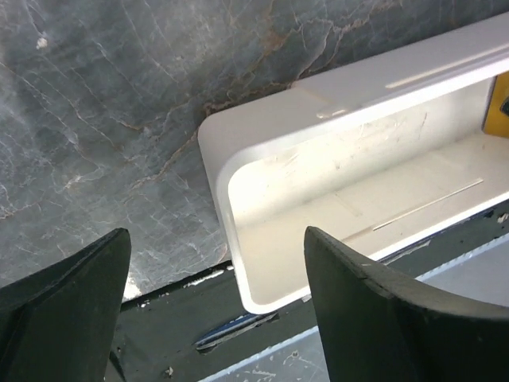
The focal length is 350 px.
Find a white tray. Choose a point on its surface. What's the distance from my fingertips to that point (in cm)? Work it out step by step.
Where the fingertips would meet: at (215, 235), depth ~ 14.9 cm
White tray: at (359, 155), depth ~ 22.8 cm
Forward = object depth - fingertip depth = 22.8 - 14.9 = 7.9 cm
Right of the fingertips ~ 9.4 cm
Down from the fingertips ~ -4.3 cm
Total distance = sqrt(forward**2 + right**2 + down**2) = sqrt(7.9**2 + 9.4**2 + (-4.3)**2) = 13.0 cm
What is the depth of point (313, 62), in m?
0.19
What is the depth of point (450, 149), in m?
0.25
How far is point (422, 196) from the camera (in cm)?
21.8
